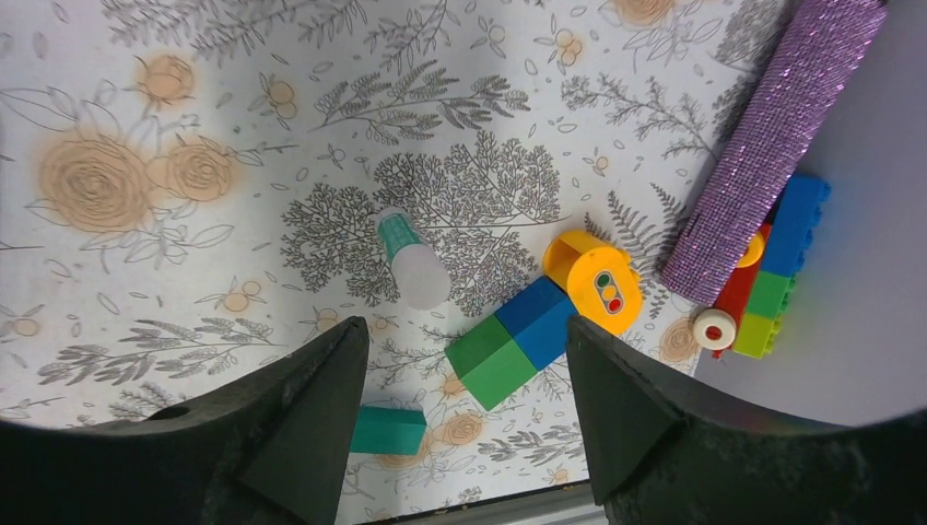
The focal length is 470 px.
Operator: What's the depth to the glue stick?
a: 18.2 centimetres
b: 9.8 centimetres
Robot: a
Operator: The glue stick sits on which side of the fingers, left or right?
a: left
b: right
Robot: a
